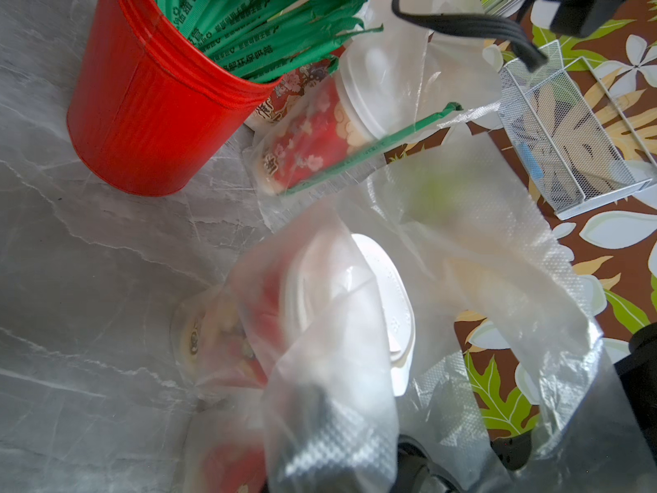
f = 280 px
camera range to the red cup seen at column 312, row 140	29.0 centimeters
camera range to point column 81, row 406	17.2 centimeters
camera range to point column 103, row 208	21.3 centimeters
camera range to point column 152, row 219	24.0 centimeters
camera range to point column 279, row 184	33.8 centimeters
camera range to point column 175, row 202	26.1 centimeters
